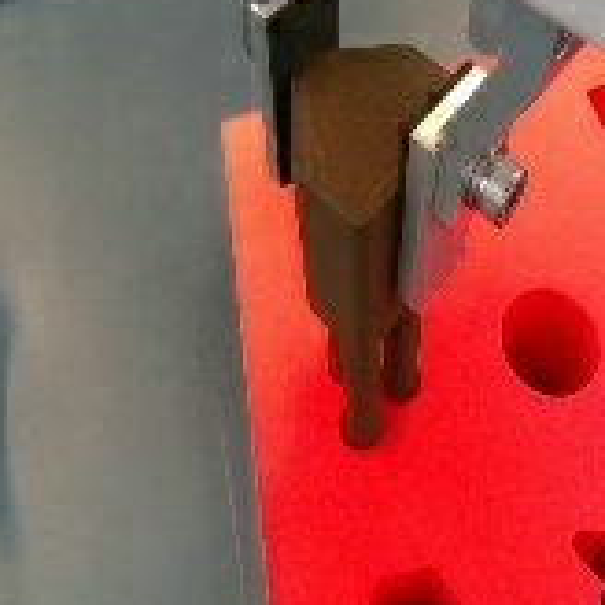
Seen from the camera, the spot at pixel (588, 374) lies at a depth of 210 millimeters.
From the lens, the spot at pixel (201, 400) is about 269 millimeters away.
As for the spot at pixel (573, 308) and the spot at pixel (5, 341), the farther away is the spot at pixel (5, 341).
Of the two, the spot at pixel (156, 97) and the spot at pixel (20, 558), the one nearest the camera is the spot at pixel (20, 558).
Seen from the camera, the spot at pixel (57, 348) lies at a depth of 291 millimeters.
